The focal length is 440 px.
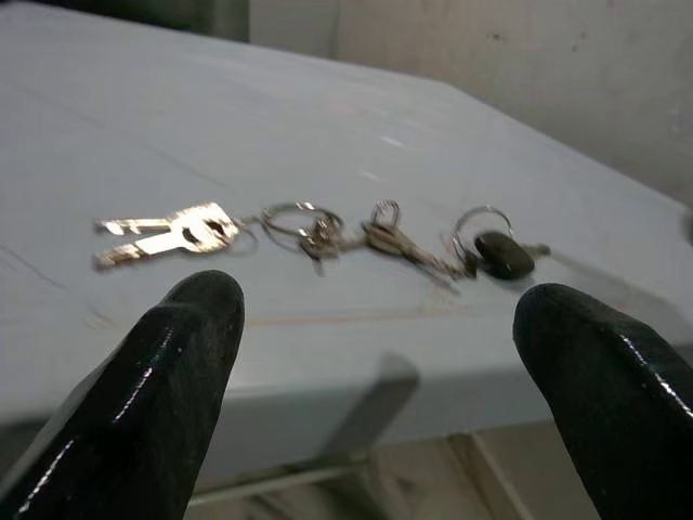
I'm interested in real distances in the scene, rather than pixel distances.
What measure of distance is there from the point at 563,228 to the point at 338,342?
222 mm

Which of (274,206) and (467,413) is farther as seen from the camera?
(274,206)

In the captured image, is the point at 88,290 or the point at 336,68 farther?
the point at 336,68

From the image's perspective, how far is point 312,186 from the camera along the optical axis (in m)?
0.275

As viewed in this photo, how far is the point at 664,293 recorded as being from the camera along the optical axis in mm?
261

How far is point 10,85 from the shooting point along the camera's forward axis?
0.322 meters

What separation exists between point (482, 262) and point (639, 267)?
12.2 cm

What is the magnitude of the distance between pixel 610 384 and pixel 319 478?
3.000ft

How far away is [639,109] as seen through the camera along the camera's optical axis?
0.814 m

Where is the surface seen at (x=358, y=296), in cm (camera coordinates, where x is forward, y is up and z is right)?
(19.2, -1.5, 0.3)

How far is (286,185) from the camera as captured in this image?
268 mm

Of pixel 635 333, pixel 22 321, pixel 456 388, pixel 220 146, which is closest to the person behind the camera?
pixel 635 333

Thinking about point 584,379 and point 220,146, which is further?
point 220,146

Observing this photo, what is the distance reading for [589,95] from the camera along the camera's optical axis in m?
0.834

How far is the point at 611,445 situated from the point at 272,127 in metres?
0.351

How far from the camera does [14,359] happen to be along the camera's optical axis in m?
0.128

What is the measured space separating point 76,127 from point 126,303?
0.188 meters

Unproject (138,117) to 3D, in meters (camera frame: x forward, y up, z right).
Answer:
(0.322, 0.106, -0.156)

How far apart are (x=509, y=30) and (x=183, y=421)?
3.445ft

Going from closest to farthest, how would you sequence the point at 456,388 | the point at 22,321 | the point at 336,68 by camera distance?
the point at 22,321
the point at 456,388
the point at 336,68

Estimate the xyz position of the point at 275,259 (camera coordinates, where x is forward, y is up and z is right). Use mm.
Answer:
(200, 1, -34)

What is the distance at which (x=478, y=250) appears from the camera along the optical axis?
25.1 cm

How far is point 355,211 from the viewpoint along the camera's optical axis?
0.258 meters
